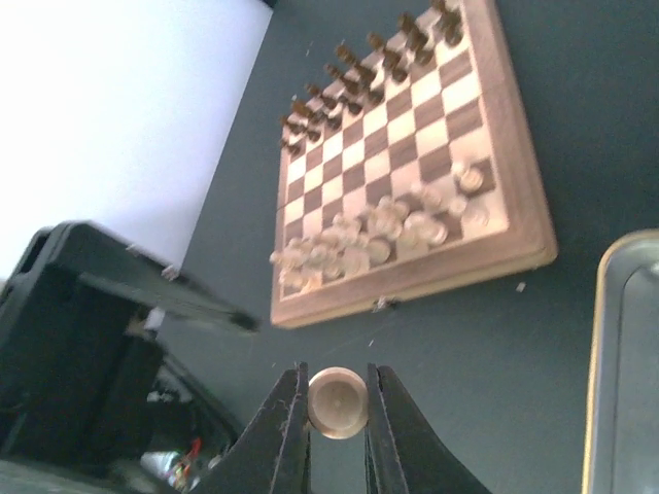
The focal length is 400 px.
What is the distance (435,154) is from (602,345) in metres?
0.201

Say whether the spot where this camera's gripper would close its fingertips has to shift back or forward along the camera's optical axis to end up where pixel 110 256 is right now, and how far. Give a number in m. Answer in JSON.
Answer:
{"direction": "forward", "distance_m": 0.053}

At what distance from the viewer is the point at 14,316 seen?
14.3 centimetres

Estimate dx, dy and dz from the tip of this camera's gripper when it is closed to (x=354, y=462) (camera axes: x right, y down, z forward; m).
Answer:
(0.022, 0.149, 0.245)

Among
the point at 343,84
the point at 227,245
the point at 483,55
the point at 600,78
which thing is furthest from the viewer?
the point at 227,245

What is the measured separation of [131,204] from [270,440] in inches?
30.21

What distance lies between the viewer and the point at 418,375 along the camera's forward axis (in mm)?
322

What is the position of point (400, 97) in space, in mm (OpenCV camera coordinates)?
(74, -150, 398)

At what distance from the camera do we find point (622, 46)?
0.282 m

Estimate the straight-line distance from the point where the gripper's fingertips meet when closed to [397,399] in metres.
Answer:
0.026

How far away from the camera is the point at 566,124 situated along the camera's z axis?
0.294m

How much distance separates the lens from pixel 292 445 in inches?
2.41

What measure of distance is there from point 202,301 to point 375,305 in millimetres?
245

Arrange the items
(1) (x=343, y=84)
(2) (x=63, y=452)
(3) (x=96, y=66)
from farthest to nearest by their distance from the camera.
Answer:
(3) (x=96, y=66), (1) (x=343, y=84), (2) (x=63, y=452)

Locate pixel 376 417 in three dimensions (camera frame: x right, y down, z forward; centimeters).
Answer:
(0.9, 2.9, 6.8)

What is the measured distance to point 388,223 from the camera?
0.350m

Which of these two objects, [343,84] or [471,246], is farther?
[343,84]

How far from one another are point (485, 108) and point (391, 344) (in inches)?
8.25

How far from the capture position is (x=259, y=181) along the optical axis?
61.3 centimetres

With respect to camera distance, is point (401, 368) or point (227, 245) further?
point (227, 245)

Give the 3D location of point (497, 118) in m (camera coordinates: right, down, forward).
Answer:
(0.133, -0.100, 0.309)

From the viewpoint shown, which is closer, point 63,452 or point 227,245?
point 63,452

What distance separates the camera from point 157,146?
74.9 cm

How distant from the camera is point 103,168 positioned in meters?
0.698

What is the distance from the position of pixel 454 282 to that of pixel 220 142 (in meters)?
0.652

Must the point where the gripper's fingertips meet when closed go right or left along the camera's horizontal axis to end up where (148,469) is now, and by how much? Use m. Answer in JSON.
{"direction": "left", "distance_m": 0.070}

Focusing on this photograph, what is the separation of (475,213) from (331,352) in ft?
0.638
